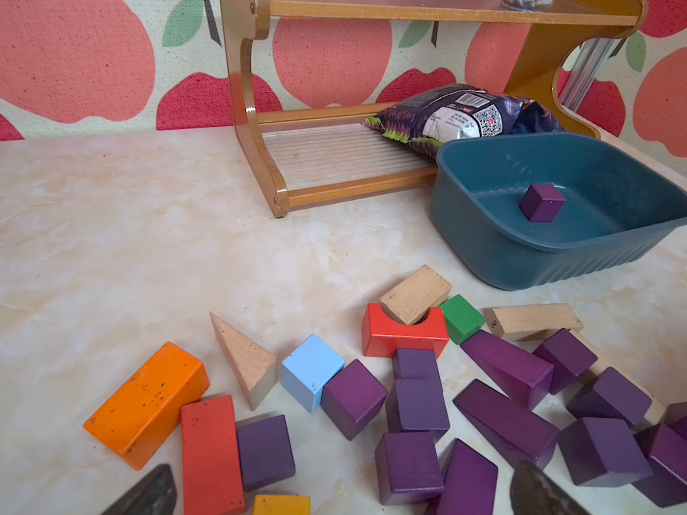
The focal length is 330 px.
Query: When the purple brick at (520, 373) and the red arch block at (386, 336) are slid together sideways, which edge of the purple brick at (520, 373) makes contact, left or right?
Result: left
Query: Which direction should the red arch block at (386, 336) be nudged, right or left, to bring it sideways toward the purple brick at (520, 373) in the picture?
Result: right
